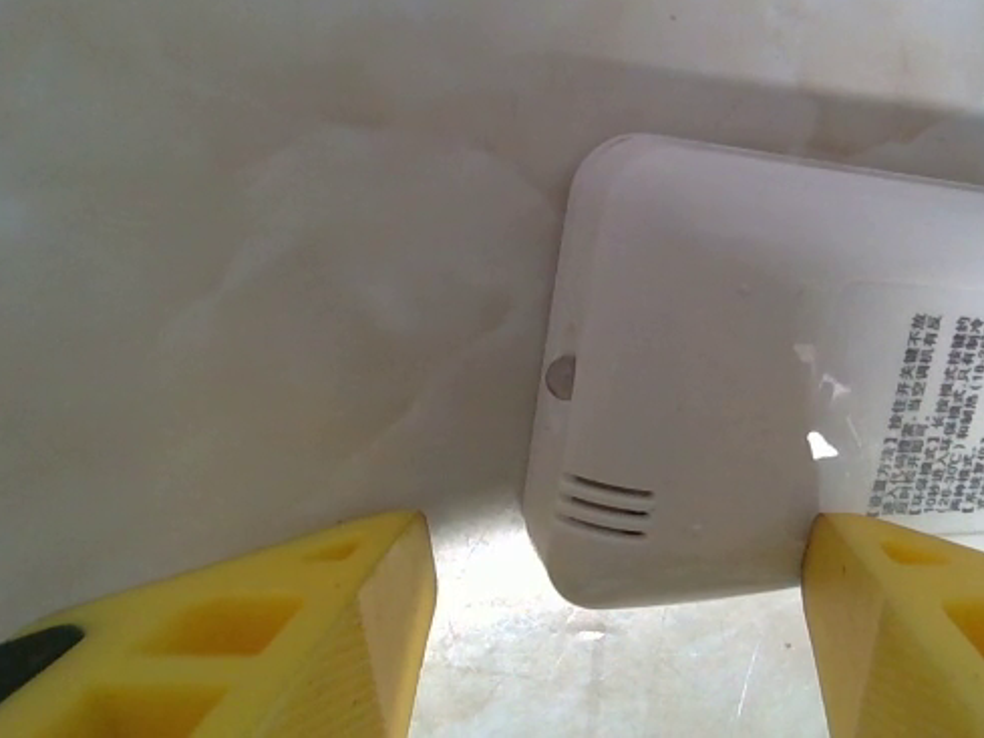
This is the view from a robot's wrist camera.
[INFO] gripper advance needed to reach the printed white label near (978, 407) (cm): 1
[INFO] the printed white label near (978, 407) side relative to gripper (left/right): right
